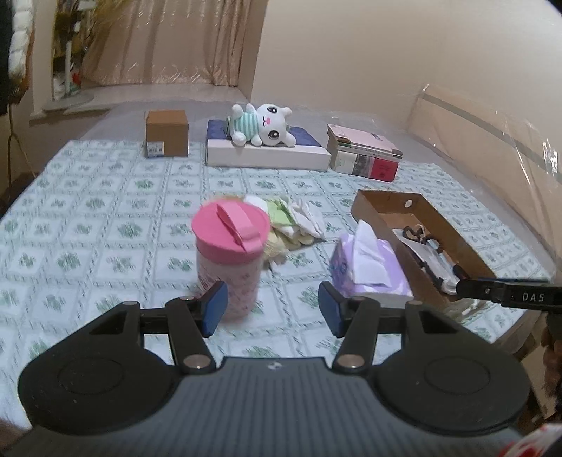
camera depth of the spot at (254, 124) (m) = 0.7
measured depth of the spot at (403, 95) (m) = 1.6
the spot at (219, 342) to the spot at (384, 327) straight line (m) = 0.3
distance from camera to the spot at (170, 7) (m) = 1.4
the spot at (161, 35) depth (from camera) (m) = 1.5
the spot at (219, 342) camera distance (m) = 0.3
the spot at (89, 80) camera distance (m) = 1.6
